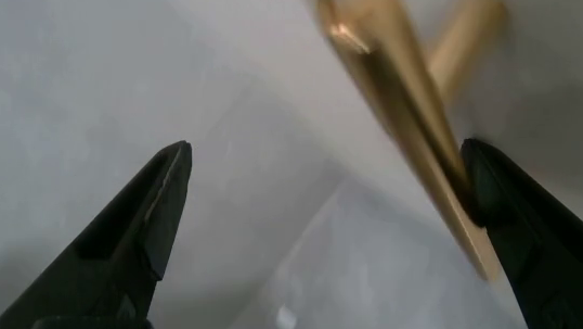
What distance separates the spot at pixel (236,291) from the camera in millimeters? 825
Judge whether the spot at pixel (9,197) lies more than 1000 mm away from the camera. nope
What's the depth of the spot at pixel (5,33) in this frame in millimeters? 384
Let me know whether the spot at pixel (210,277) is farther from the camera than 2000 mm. nope
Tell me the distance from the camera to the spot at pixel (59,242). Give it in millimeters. 537
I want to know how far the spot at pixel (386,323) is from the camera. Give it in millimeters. 686
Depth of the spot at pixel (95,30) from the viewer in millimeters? 429
